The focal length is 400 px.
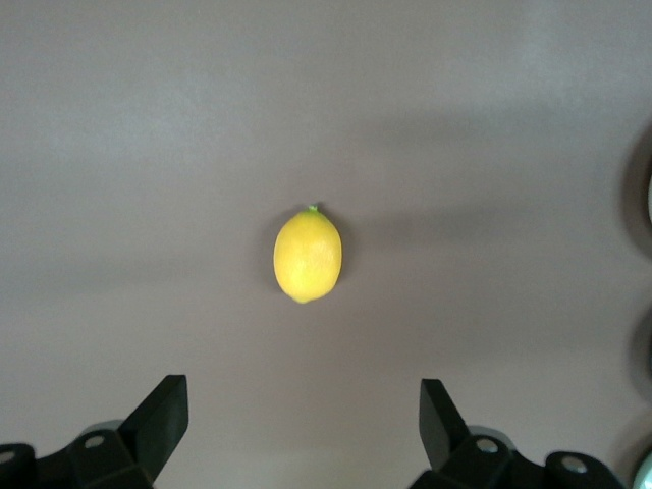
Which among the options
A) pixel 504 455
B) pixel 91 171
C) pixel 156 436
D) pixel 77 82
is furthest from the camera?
pixel 91 171

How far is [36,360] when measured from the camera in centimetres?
41.4

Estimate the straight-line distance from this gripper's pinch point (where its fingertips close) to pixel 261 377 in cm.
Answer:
28.5

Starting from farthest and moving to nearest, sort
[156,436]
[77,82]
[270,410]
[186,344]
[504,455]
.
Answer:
1. [270,410]
2. [186,344]
3. [77,82]
4. [156,436]
5. [504,455]

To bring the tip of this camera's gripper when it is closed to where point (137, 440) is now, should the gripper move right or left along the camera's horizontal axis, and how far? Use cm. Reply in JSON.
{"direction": "left", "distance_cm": 4.5}

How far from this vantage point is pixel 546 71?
0.35 meters

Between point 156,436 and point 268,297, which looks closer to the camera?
point 156,436

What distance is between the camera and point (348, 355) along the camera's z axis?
1.399 feet

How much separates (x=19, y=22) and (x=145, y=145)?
131 mm

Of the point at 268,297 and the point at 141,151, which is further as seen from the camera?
the point at 268,297

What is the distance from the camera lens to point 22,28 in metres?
0.33

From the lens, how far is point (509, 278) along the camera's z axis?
407mm

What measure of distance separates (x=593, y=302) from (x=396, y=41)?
336 mm

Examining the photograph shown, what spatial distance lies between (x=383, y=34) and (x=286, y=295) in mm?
258

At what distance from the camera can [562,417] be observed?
0.46 metres

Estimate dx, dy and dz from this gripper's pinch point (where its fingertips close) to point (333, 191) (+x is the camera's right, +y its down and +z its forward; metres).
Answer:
(0.015, -0.117, 0.210)

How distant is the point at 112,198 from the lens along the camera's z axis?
14.49 inches

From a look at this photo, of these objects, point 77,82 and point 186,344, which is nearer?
point 77,82

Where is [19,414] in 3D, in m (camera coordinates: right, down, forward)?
(-0.342, 0.183, 0.433)

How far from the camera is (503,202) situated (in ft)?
1.26

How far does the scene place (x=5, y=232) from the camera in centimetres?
37.4

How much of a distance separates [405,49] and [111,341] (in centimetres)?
40.7

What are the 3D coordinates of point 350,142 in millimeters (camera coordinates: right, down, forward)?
(20, -98, 362)

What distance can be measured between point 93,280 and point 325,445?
31.3cm

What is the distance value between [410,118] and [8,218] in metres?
0.39

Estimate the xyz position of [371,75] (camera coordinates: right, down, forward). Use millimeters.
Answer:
(37, -152, 346)

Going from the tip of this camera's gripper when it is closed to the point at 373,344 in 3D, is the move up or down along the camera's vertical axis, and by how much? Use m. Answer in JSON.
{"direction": "down", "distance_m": 0.041}
